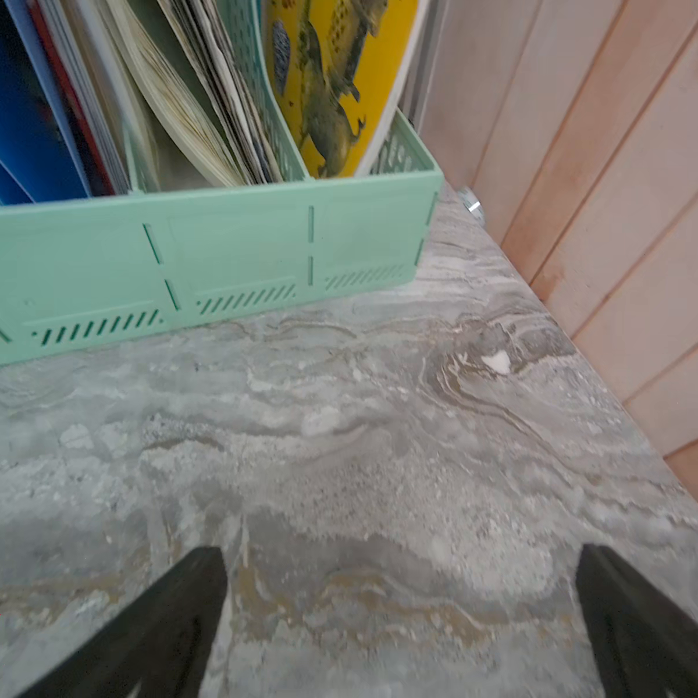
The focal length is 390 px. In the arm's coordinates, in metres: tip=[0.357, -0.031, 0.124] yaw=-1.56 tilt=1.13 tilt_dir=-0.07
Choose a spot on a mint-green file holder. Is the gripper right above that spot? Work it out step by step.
Mint-green file holder: pixel (141, 265)
Spot straight below the gripper: (365, 616)
Error right in the image ≈ -0.131 m
Error up in the image ≈ 0.133 m
Image right, in the arm's axes = (cos(yaw), sin(yaw)) = (cos(-1.56), sin(-1.56)) = (0.011, -1.000)
Image up, in the arm's axes = (-sin(yaw), cos(yaw)) = (1.000, 0.011)
Move = error right × image right + error up × image up = -0.131 × (0.011, -1.000) + 0.133 × (1.000, 0.011) = (0.132, 0.132) m
Target = tip + move = (0.357, -0.031) + (0.132, 0.132) = (0.489, 0.101) m
Distance to move = √(0.132² + 0.132²) = 0.187 m
Lined up (within 0.02 m)? 0.187 ≥ 0.02, so no
